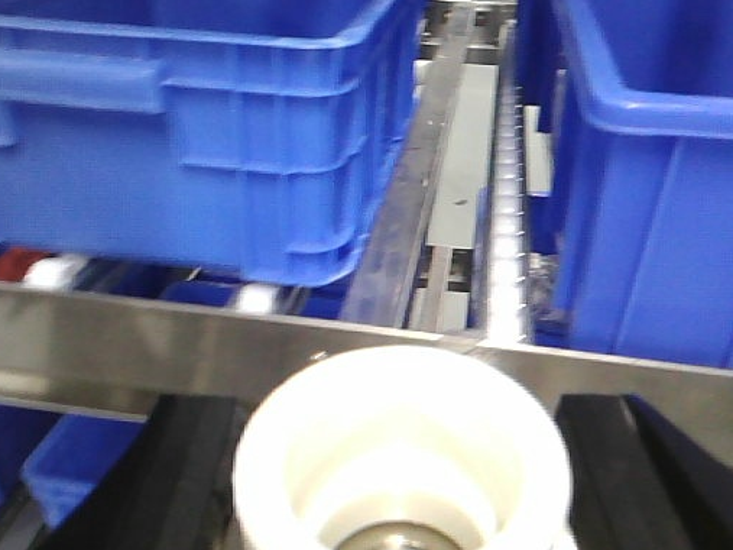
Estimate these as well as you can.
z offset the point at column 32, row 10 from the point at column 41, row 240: 13 cm
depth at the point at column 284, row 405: 11 cm
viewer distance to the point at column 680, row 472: 9 cm
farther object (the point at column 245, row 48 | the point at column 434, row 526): the point at column 245, row 48
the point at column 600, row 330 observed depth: 41 cm
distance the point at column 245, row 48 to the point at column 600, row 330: 26 cm
